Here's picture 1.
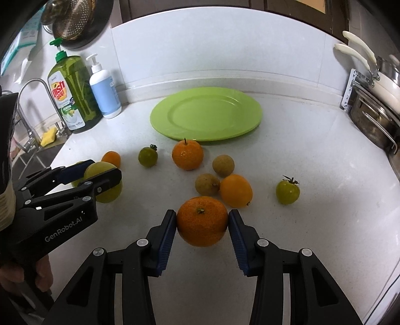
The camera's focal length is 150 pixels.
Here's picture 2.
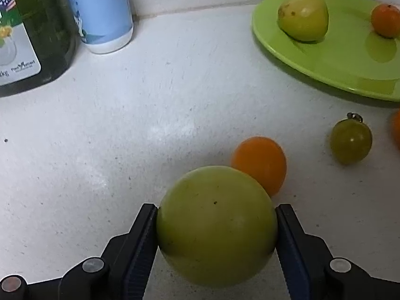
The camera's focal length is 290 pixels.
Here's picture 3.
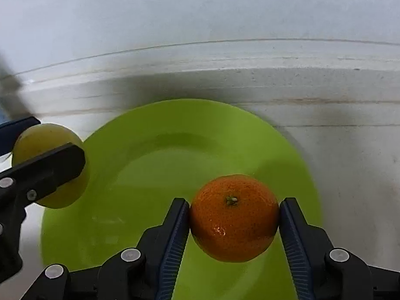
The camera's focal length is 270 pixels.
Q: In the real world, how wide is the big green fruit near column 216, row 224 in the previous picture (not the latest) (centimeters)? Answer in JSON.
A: {"value_cm": 4.3}
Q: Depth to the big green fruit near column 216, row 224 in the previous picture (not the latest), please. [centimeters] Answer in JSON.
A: {"value_cm": 9.0}
